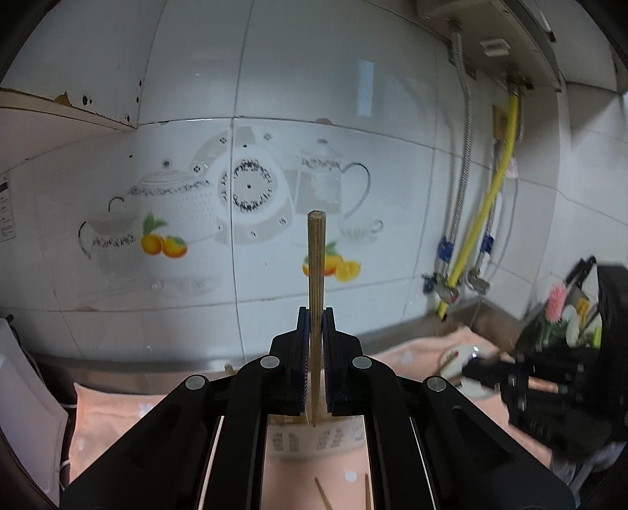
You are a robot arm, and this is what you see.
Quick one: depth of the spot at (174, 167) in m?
roughly 0.238 metres
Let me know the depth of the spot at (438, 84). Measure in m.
roughly 0.318 metres
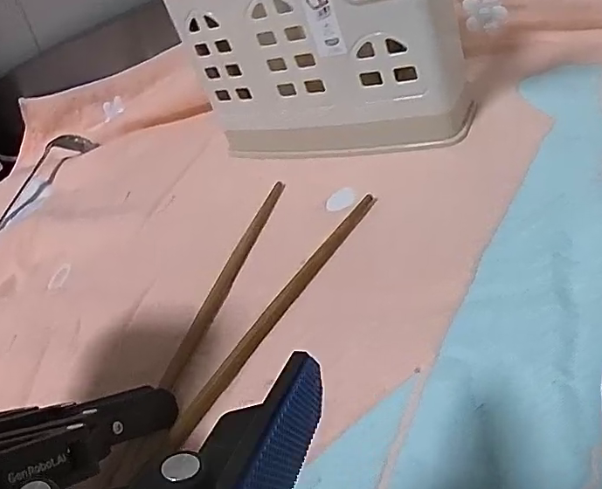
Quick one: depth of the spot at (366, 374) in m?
roughly 0.227 metres
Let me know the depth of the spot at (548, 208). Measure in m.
roughly 0.255 metres
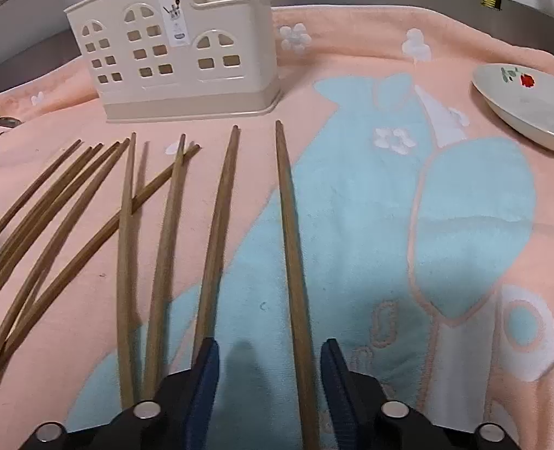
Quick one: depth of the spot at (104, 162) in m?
roughly 0.267 metres
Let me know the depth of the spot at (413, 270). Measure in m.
roughly 0.154 metres
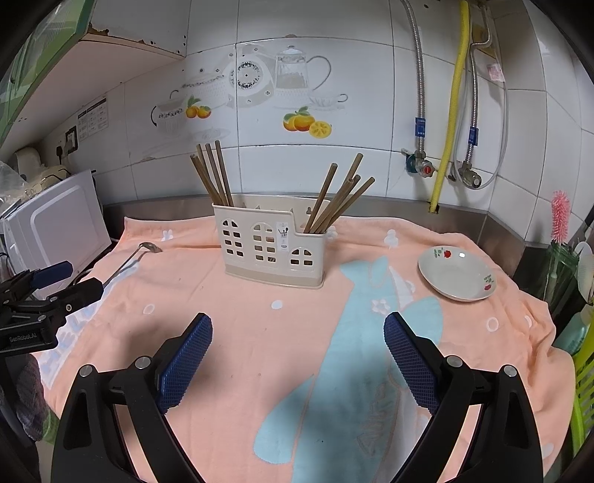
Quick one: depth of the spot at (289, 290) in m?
roughly 0.399 metres
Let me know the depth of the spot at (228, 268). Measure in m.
roughly 0.430 metres
